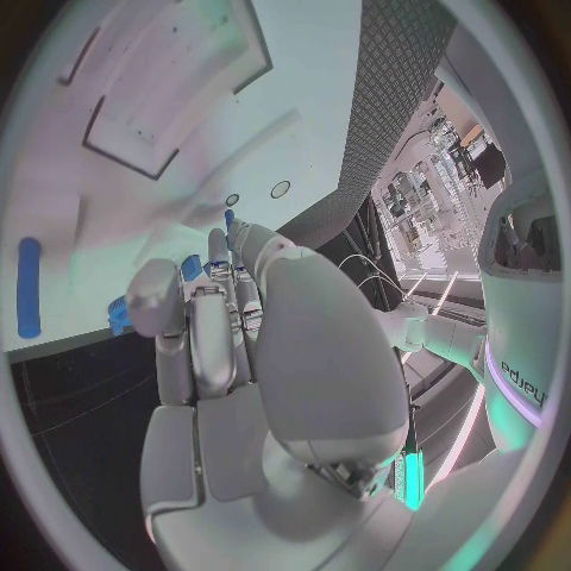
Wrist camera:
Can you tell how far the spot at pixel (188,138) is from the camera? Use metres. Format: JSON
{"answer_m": 0.061}
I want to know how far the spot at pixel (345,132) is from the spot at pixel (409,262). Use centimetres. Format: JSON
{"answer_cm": 438.2}
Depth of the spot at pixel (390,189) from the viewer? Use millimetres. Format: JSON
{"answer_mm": 2727}
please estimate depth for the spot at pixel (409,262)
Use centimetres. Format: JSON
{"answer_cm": 317.6}
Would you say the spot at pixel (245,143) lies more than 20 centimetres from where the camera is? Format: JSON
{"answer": false}
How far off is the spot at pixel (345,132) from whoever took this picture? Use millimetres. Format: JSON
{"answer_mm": 121}
